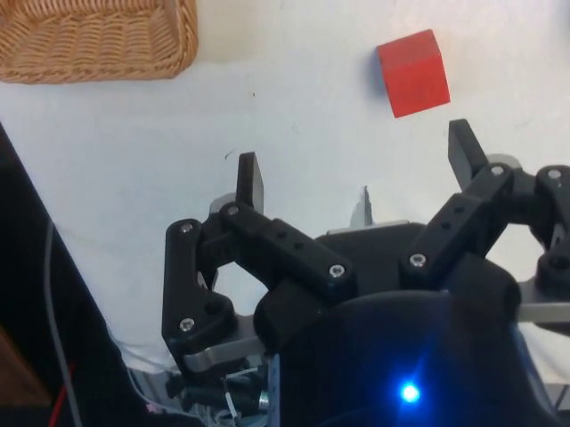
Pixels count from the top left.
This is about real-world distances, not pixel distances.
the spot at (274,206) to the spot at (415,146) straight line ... 17.4 centimeters
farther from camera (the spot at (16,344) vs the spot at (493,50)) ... the spot at (16,344)
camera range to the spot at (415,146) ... 56.9 centimeters
